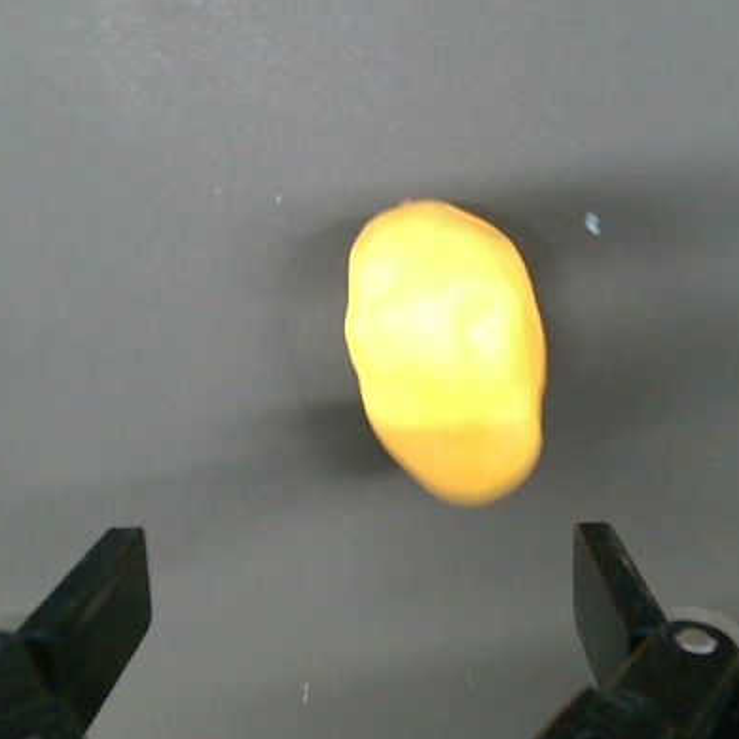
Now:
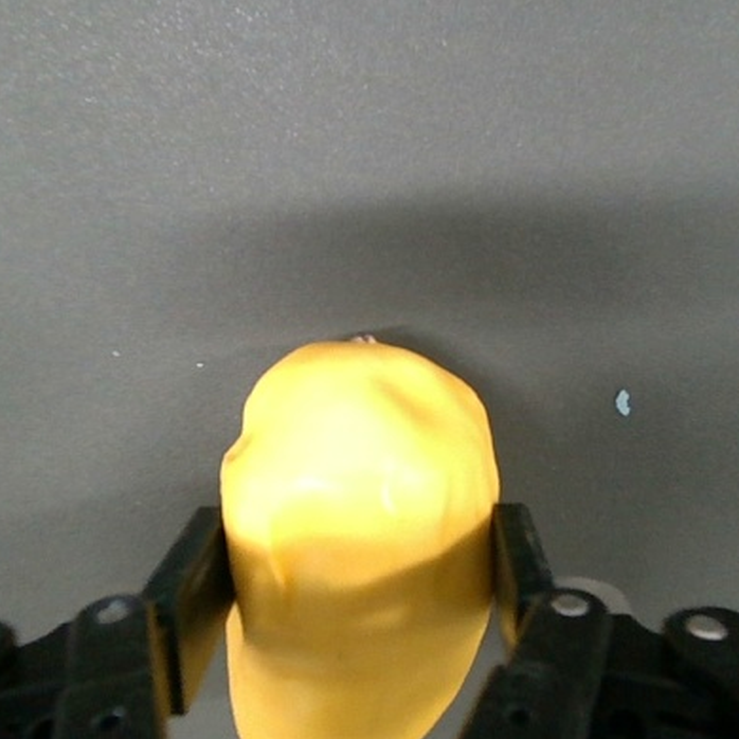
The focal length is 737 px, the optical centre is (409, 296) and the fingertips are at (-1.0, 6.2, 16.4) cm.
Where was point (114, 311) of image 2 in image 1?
[216, 159]
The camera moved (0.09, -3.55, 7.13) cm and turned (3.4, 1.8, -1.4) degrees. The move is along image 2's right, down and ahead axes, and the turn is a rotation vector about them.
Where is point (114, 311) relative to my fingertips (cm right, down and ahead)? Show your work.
Match in image 1: (216, 159)
Lens distortion: small
Without the rotation = (216, 159) rotated by (-3.4, -1.8, 1.4) degrees = (196, 198)
Shift in y = 198 - 311 = -113 px
Pixels from centre = 198 - 296 = -98 px
Depth = (focal length × move down - pixels from centre × move ahead) / shift = (737 × (-3.55) - (-98) × 7.13) / (-113) = (-2616.35 - (-698.74)) / (-113) = -1917.61 / (-113) = 17.0 cm
Right of the camera = (x - centre x) × depth / focal length = (114 - 409) × 17.0 / 737 = -6.8 cm
Down from the camera = (y - centre y) × depth / focal length = (311 - 296) × 17.0 / 737 = 0.3 cm
Offset = (right, down, depth) - fingertips = (-6.8, 0.3, 17.0) - (-1.0, 6.2, 16.4) = (-5.8, -5.9, 0.6) cm
Between the fingers? no
